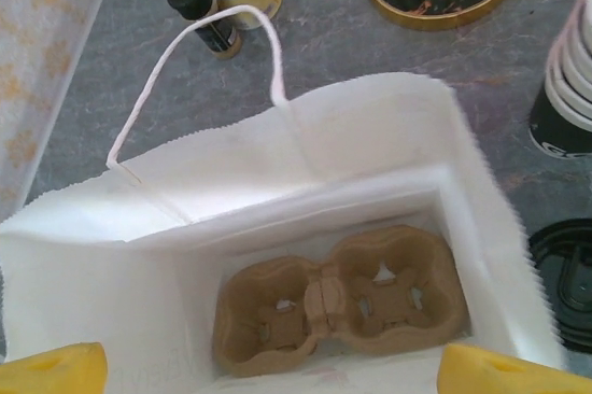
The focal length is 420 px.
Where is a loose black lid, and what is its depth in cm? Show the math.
Pixel: (575, 269)
Opposite edges: (570, 220), (570, 348)
Apparent size = 348 - 220 = 128 px
Physical size ~ 8.9 cm
Depth = focal length * physical size / apparent size = 420 * 8.9 / 128 = 29.2 cm
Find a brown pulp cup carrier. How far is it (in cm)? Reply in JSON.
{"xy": [338, 301], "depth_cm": 34.5}
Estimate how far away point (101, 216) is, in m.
0.212
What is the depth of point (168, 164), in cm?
18.6
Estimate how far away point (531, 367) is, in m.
0.078
